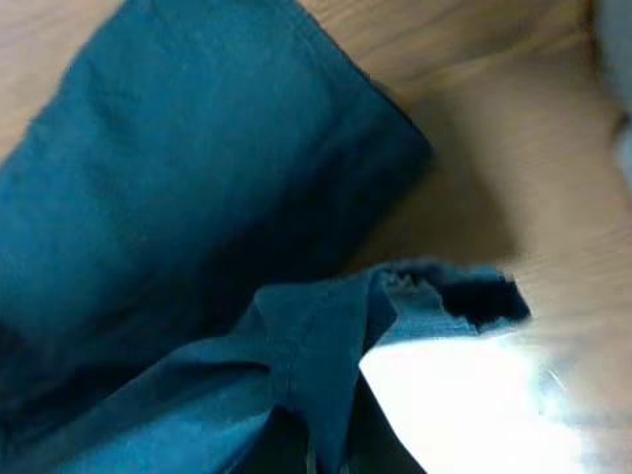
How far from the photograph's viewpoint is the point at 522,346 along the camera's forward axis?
0.891ft

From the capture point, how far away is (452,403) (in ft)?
0.944

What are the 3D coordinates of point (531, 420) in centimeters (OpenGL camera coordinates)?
(14.0, -11.9, -27.3)

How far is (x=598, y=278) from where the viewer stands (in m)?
0.255

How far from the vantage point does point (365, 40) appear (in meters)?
0.292

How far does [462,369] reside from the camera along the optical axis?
284 millimetres

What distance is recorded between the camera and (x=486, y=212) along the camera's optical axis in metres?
0.274

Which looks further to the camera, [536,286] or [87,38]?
[87,38]

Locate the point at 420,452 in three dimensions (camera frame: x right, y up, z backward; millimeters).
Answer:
(73, -150, -296)

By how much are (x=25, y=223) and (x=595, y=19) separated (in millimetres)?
474

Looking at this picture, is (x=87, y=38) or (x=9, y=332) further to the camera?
(x=9, y=332)

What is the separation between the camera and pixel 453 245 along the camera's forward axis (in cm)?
28.1

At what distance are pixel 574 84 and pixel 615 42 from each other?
30 mm

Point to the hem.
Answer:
(341, 328)

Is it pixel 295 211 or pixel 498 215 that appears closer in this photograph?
pixel 498 215

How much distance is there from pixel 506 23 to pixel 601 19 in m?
0.052

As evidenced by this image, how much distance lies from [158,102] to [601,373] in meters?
0.369

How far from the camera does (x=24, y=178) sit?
39.4cm
